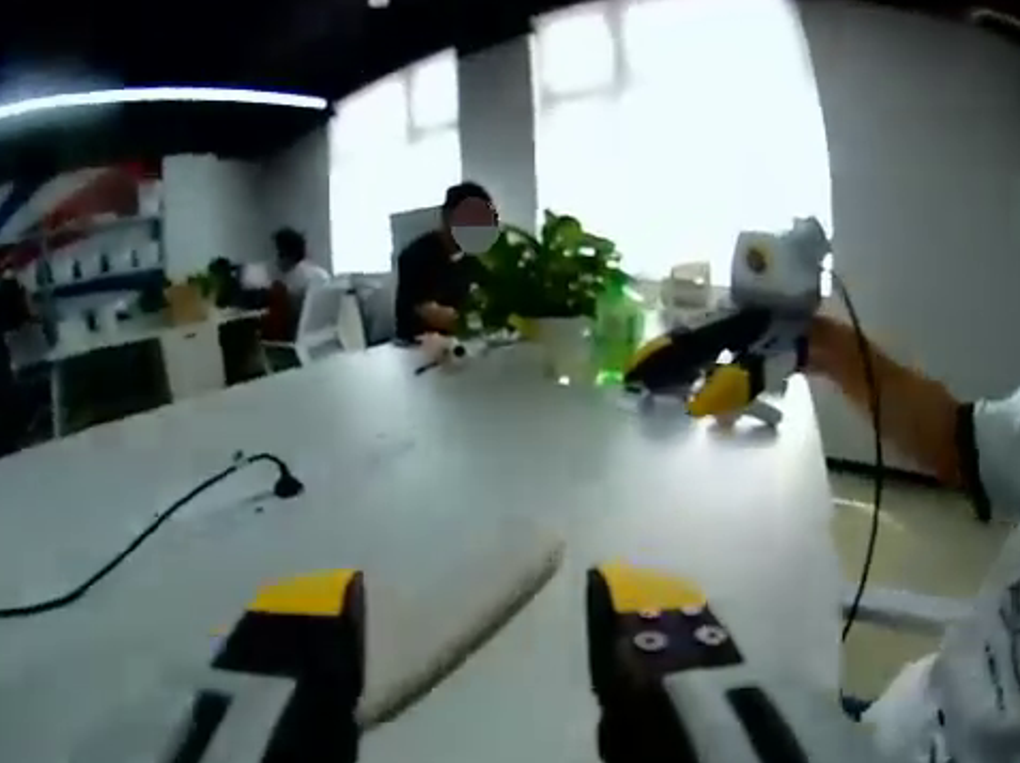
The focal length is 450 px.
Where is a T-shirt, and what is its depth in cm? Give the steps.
Location: (430, 274)
Edges: (396, 328), (451, 252)
Size in pixels = √((451 - 396)² + (328 - 252)²) = 94 px
Real size ≈ 36.2 cm
Depth = focal length · real size / size in pixels = 450 · 36.2 / 94 = 173.3 cm
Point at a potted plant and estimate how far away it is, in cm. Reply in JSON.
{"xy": [544, 278], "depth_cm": 96.9}
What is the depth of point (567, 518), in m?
0.454
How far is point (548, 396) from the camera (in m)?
0.849
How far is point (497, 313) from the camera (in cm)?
102.2
